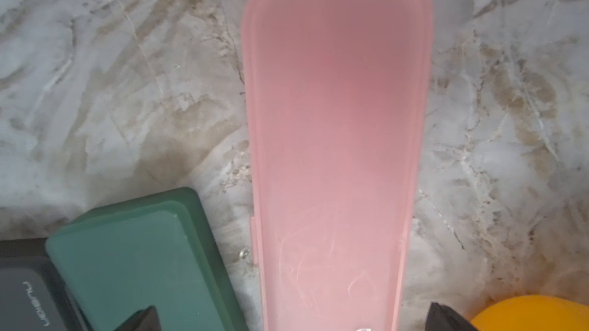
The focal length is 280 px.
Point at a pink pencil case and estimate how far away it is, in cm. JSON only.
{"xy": [333, 148], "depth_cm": 12.3}
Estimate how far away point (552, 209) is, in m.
0.145
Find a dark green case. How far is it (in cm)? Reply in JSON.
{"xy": [151, 259], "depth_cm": 13.2}
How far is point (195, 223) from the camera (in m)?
0.134
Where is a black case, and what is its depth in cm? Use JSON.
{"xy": [1, 314], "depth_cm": 14.3}
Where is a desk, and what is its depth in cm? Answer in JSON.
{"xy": [32, 58], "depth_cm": 12.7}
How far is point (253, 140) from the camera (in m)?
0.127
